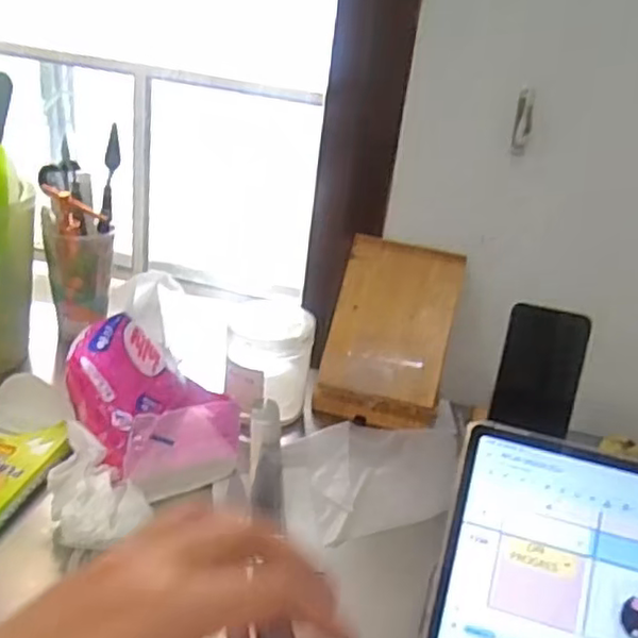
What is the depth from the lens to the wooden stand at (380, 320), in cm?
74.1
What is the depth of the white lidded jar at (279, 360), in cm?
69.7
